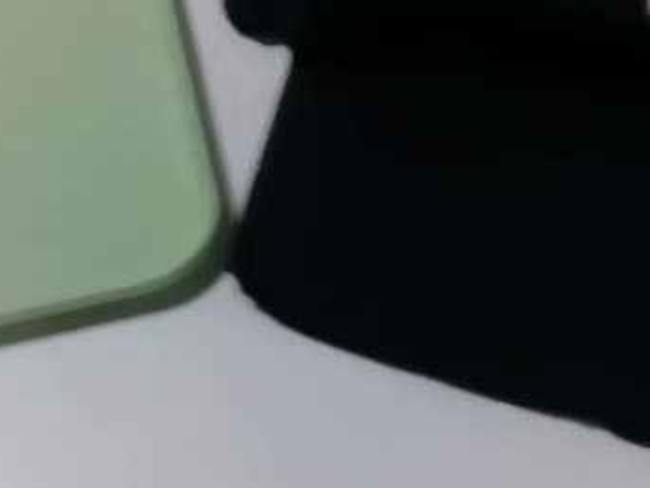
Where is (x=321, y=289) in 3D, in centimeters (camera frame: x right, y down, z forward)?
(-0.1, 1.6, 40.4)

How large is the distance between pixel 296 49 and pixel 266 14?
0.020m

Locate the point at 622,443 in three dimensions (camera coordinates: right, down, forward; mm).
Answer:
(99, 66, 379)

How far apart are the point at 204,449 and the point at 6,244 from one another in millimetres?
103

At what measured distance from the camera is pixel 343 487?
37.1 centimetres

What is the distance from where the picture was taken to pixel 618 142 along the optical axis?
16.76 inches

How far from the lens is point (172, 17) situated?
0.453 metres

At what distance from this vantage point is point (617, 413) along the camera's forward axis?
0.381 m

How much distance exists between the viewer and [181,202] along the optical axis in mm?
413

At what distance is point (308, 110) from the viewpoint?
1.436 feet

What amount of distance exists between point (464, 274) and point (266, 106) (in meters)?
0.102

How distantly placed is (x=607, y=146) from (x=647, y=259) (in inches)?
1.88

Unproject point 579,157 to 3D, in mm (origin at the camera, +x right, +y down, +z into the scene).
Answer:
(94, -32, 424)

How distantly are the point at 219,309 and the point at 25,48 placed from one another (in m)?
0.133

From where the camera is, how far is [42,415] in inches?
15.07

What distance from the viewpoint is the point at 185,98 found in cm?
43.5

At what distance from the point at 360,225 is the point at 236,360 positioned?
67mm

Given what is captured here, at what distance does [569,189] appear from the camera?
0.418m
